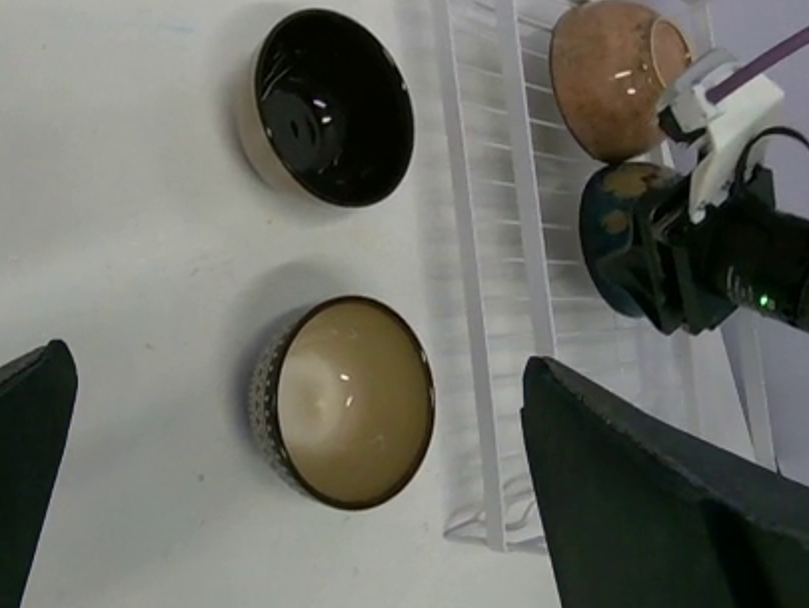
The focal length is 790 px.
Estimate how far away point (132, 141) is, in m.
0.418
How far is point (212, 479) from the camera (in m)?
0.419
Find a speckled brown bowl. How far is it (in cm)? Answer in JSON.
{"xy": [620, 53], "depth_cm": 56.7}
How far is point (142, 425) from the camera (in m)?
0.399
